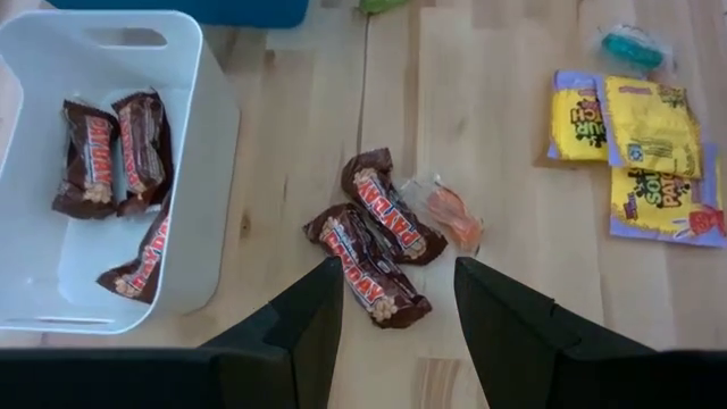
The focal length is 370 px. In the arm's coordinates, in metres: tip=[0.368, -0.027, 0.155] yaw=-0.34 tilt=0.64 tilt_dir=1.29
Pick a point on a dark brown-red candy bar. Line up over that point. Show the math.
Dark brown-red candy bar: at (382, 288)
Going straight down, the gripper lands at: (392, 297)
Offset right in the image ~ -0.007 m
Offset up in the image ~ 0.006 m
Image right, in the arm's axes = (cos(yaw), sin(yaw)) = (cos(-0.34), sin(-0.34)) = (0.943, -0.333)
Image up, in the arm's axes = (-sin(yaw), cos(yaw)) = (0.333, 0.943)
Move = offset right * image right + offset up * image up = -0.007 * (0.943, -0.333) + 0.006 * (0.333, 0.943) = (-0.005, 0.008) m
Target = tip + move = (0.368, -0.027) + (-0.005, 0.008) = (0.363, -0.019) m
Length of the move = sqrt((-0.005)**2 + 0.008**2) = 0.009 m
Already lined up (within 0.02 m)? 0.009 < 0.02, so yes
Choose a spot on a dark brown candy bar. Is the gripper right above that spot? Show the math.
Dark brown candy bar: at (84, 198)
Going straight down, the gripper lands at: (392, 297)
Offset right in the image ~ -0.217 m
Offset up in the image ~ 0.068 m
Image right, in the arm's axes = (cos(yaw), sin(yaw)) = (cos(-0.34), sin(-0.34)) = (0.943, -0.333)
Image up, in the arm's axes = (-sin(yaw), cos(yaw)) = (0.333, 0.943)
Move = offset right * image right + offset up * image up = -0.217 * (0.943, -0.333) + 0.068 * (0.333, 0.943) = (-0.182, 0.136) m
Target = tip + move = (0.368, -0.027) + (-0.182, 0.136) = (0.186, 0.109) m
Length of the move = sqrt((-0.182)**2 + 0.136**2) = 0.227 m
Lined up (within 0.02 m)? 0.227 >= 0.02, so no
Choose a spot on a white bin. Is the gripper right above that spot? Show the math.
White bin: at (66, 57)
Going straight down, the gripper lands at: (392, 297)
Offset right in the image ~ -0.232 m
Offset up in the image ~ 0.166 m
Image right, in the arm's axes = (cos(yaw), sin(yaw)) = (cos(-0.34), sin(-0.34)) = (0.943, -0.333)
Image up, in the arm's axes = (-sin(yaw), cos(yaw)) = (0.333, 0.943)
Move = offset right * image right + offset up * image up = -0.232 * (0.943, -0.333) + 0.166 * (0.333, 0.943) = (-0.163, 0.234) m
Target = tip + move = (0.368, -0.027) + (-0.163, 0.234) = (0.205, 0.207) m
Length of the move = sqrt((-0.163)**2 + 0.234**2) = 0.285 m
Lined up (within 0.02 m)? 0.285 >= 0.02, so no
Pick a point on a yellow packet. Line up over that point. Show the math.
Yellow packet: at (652, 128)
Going straight down, the gripper lands at: (392, 297)
Offset right in the image ~ 0.188 m
Offset up in the image ~ 0.115 m
Image right, in the arm's axes = (cos(yaw), sin(yaw)) = (cos(-0.34), sin(-0.34)) = (0.943, -0.333)
Image up, in the arm's axes = (-sin(yaw), cos(yaw)) = (0.333, 0.943)
Move = offset right * image right + offset up * image up = 0.188 * (0.943, -0.333) + 0.115 * (0.333, 0.943) = (0.216, 0.046) m
Target = tip + move = (0.368, -0.027) + (0.216, 0.046) = (0.584, 0.019) m
Length of the move = sqrt(0.216**2 + 0.046**2) = 0.221 m
Already lined up (within 0.02 m)? 0.221 >= 0.02, so no
